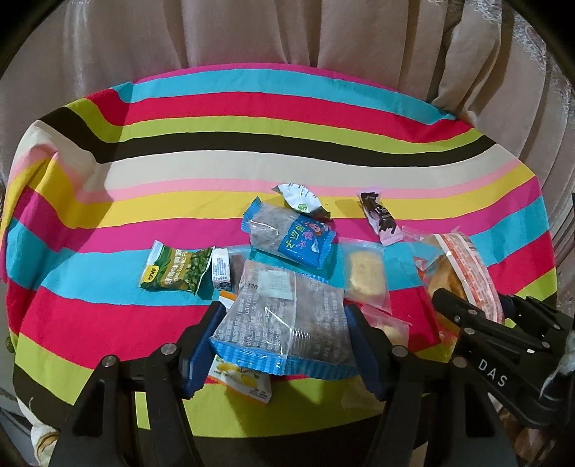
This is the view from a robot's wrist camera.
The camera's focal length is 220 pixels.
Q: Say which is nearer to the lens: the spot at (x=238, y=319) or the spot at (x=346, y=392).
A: spot at (x=238, y=319)
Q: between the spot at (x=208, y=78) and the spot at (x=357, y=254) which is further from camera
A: spot at (x=208, y=78)
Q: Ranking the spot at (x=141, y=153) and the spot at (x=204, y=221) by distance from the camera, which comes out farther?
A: spot at (x=141, y=153)
